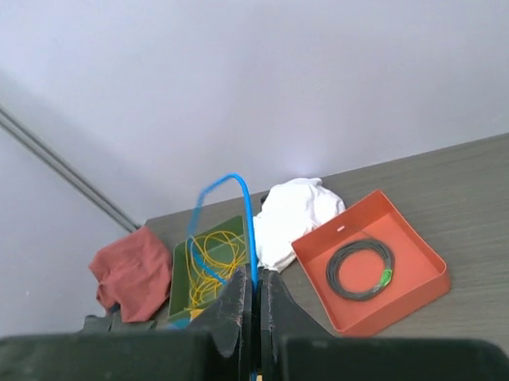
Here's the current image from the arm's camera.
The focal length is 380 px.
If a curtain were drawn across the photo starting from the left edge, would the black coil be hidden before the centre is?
no

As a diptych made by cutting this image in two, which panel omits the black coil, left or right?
left

